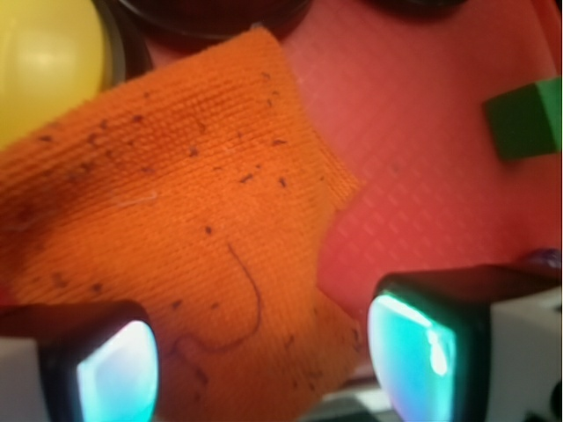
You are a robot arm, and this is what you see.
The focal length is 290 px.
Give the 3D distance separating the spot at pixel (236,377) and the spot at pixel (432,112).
12.9 cm
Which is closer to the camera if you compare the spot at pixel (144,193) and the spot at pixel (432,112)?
the spot at pixel (144,193)
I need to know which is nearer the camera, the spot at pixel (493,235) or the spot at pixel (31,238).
the spot at pixel (31,238)
